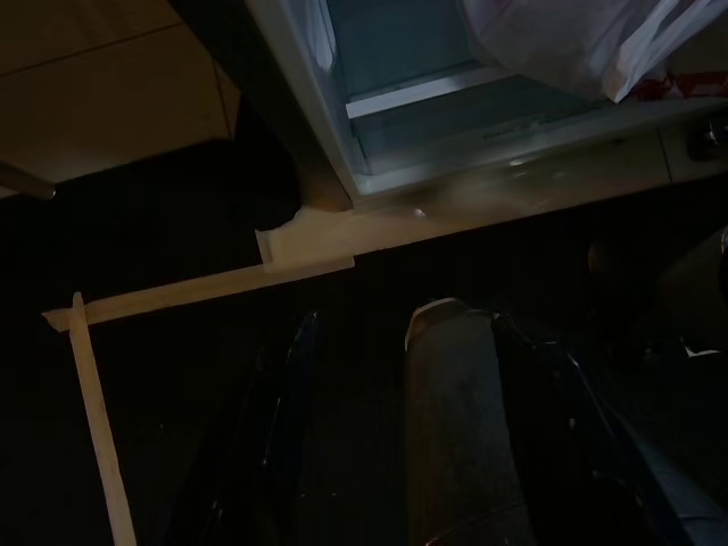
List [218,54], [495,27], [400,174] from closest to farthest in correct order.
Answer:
[218,54], [495,27], [400,174]

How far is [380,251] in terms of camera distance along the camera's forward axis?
0.651 meters

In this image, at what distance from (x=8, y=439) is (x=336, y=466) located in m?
0.494

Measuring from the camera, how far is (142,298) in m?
0.668

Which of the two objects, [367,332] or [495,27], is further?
[367,332]

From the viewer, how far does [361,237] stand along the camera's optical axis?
65.3 centimetres

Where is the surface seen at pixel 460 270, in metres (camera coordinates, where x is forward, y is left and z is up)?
(0.644, -0.128, -0.001)

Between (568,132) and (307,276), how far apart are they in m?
0.387

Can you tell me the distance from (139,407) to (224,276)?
231 mm

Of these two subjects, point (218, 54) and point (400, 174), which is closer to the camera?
point (218, 54)

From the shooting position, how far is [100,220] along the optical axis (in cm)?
67.3

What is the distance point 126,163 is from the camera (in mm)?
675

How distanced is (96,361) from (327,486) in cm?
38.5

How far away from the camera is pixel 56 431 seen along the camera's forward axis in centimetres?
67.4

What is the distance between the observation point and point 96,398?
2.197ft

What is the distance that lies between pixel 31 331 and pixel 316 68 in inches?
26.46

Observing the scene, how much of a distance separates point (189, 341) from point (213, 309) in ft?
0.192

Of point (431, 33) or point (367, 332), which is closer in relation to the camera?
point (431, 33)

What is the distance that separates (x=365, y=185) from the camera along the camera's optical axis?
1.861ft

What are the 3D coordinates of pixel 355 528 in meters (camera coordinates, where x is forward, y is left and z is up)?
(0.643, 0.018, -0.367)

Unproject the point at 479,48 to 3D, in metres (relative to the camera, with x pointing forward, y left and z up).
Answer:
(0.314, -0.076, 0.152)

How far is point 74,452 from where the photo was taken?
2.205ft

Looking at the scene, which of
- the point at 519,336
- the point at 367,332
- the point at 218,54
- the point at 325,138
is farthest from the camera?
the point at 367,332
